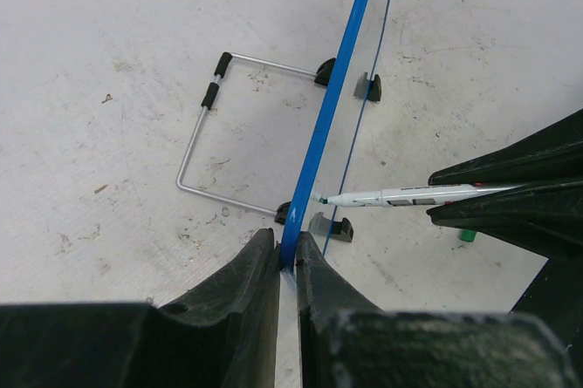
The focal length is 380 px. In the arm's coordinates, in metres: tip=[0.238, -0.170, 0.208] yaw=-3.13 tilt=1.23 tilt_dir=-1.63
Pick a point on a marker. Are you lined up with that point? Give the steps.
Marker: pixel (441, 194)
Spot straight below the gripper: (286, 238)
Offset right in the picture ≈ 0.084 m
Offset up in the picture ≈ 0.033 m
Picture right, in the arm's axes = (cos(yaw), sin(yaw)) = (cos(-3.13), sin(-3.13)) = (-1.000, -0.012)
Picture up, in the arm's axes = (-sin(yaw), cos(yaw)) = (0.012, -1.000)
Move = offset right × picture right + offset up × picture up = 0.084 × (-1.000, -0.012) + 0.033 × (0.012, -1.000) = (-0.084, -0.034) m
New position = tip + move = (0.238, -0.170) + (-0.084, -0.034) = (0.154, -0.204) m
Length of the move = √((-0.084)² + (-0.034)²) = 0.091 m
Lined up (within 0.02 m)? 0.091 ≥ 0.02, so no
